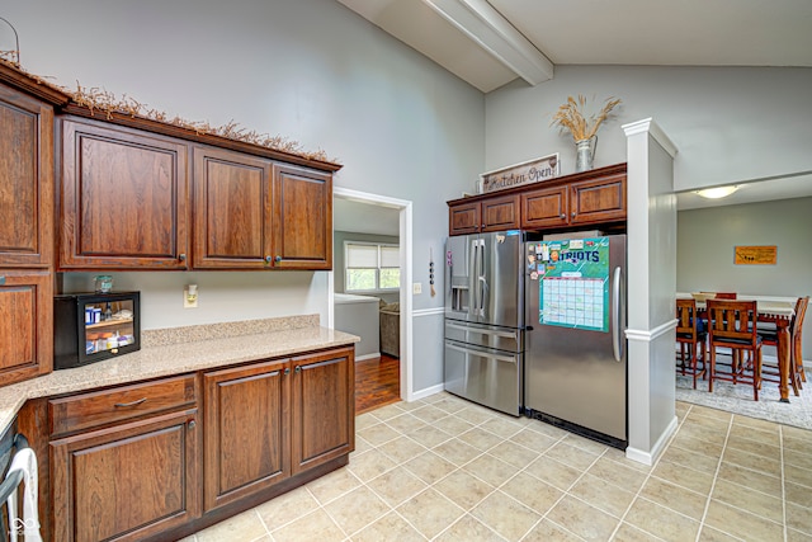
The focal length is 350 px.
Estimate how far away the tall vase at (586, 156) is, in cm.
314.3
